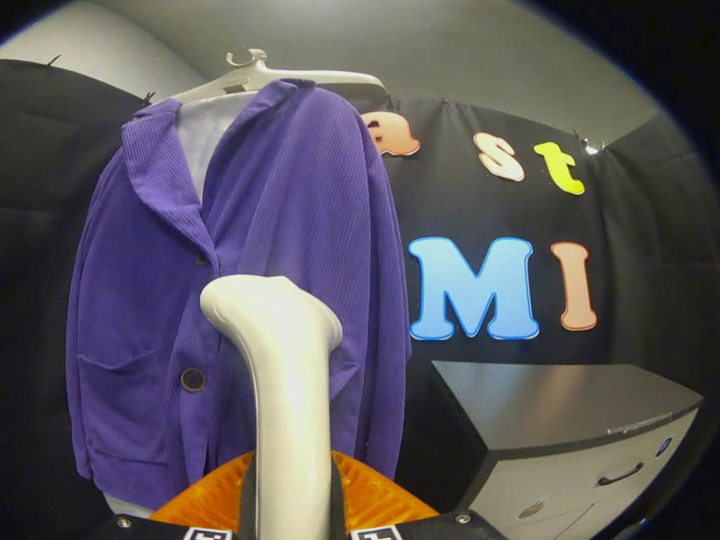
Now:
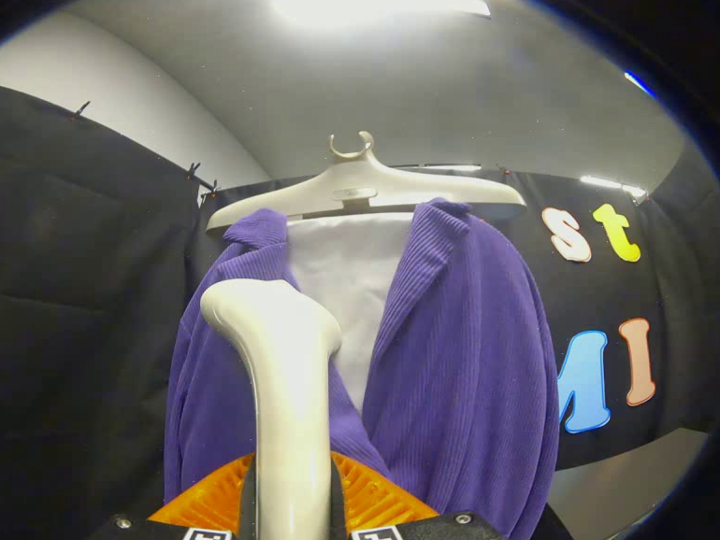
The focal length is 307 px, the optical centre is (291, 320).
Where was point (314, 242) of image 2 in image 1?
[196, 112]
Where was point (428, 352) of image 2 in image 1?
[251, 160]
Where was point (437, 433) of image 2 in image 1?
[251, 213]
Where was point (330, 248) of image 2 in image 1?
[205, 114]
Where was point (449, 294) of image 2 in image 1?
[274, 127]
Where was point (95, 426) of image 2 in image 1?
[43, 317]
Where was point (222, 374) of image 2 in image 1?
[115, 196]
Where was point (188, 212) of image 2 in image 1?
hidden
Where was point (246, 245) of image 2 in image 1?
[145, 117]
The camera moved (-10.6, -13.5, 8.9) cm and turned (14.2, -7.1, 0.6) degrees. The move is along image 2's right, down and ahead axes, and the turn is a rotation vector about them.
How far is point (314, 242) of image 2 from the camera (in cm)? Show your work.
In image 1: (196, 112)
Lens distortion: too large to triangulate
Estimated depth ≈ 28.0 cm
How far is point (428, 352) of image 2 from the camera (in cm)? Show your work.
In image 1: (251, 160)
Lens distortion: too large to triangulate
Estimated depth ≈ 20.7 cm
